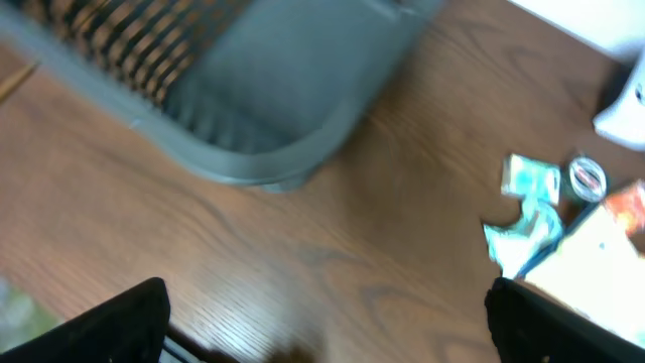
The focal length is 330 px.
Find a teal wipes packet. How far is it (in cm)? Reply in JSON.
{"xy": [529, 175], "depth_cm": 46.5}
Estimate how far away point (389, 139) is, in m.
0.501
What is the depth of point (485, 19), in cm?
56.9
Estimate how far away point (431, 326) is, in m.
0.436
